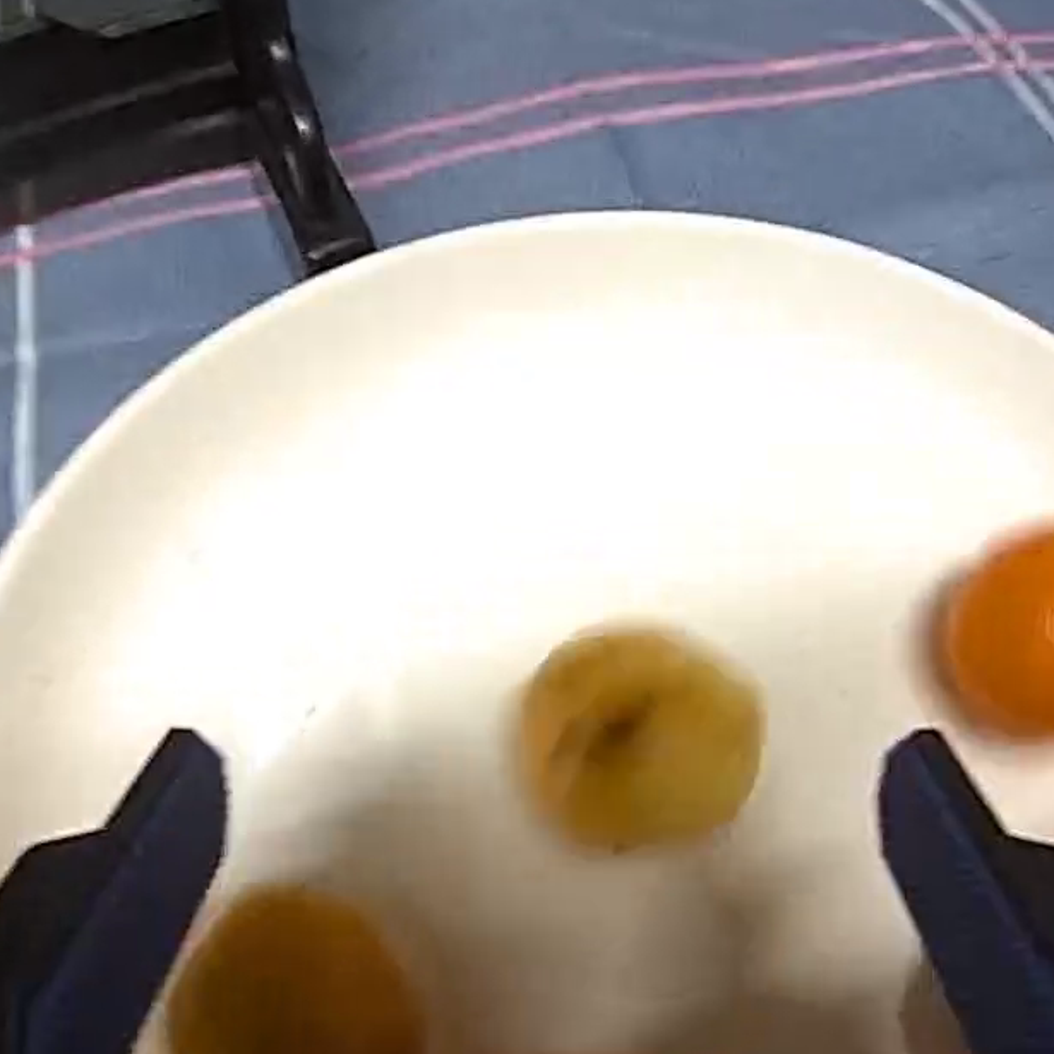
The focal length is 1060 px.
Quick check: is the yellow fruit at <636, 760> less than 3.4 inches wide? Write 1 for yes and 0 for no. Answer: 1
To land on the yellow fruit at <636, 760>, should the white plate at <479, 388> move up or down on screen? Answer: down
